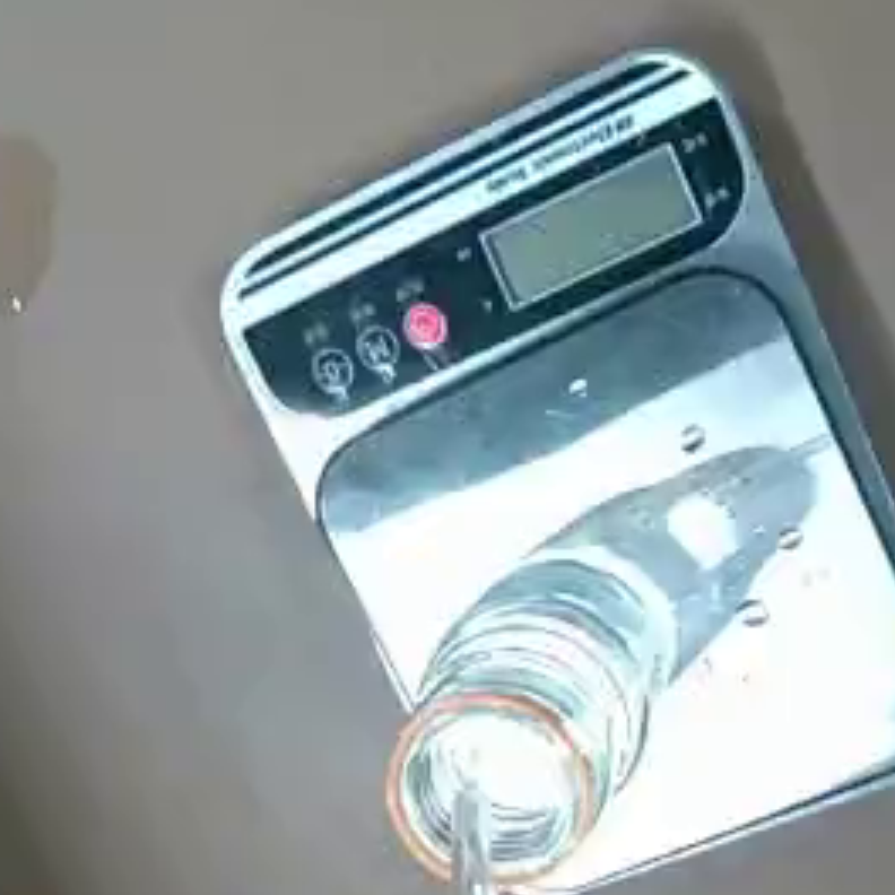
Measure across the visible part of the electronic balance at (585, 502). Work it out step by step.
Actual size ≈ 14.1 cm
Opposite edges: (363, 608), (841, 382)
Size in pixels = √((841 − 363)² + (608 − 382)²) = 529 px
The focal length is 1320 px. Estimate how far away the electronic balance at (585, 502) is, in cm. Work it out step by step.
Depth = focal length × actual size ÷ size in pixels = 1320 × 14.1 ÷ 529 = 35.2 cm
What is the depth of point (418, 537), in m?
0.355
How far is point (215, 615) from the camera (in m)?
0.405
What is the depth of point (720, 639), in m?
0.351
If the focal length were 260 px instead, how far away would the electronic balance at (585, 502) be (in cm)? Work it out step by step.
Depth = focal length × actual size ÷ size in pixels = 260 × 14.1 ÷ 529 = 6.9 cm
